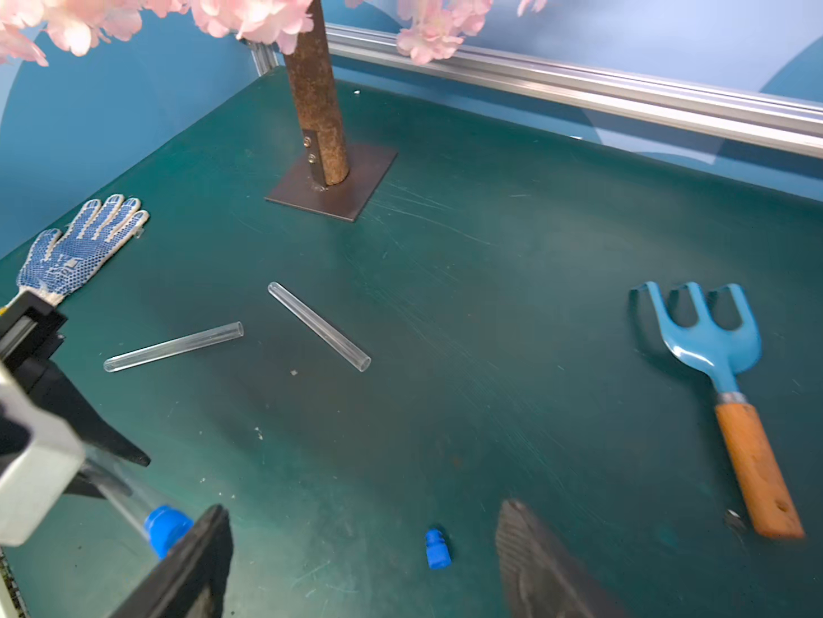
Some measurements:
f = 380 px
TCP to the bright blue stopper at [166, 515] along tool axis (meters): 0.044
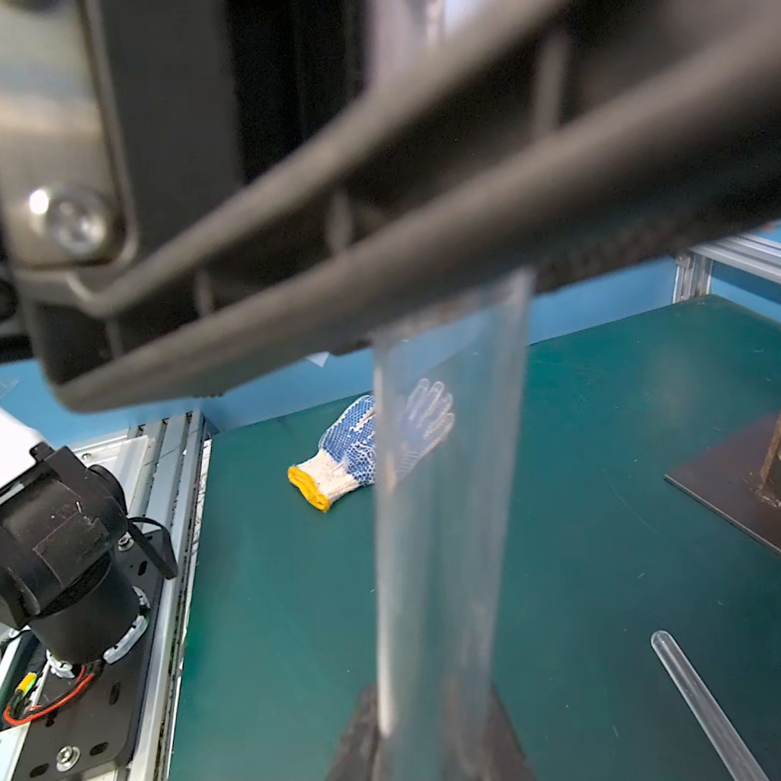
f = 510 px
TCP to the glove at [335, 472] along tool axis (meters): 0.383
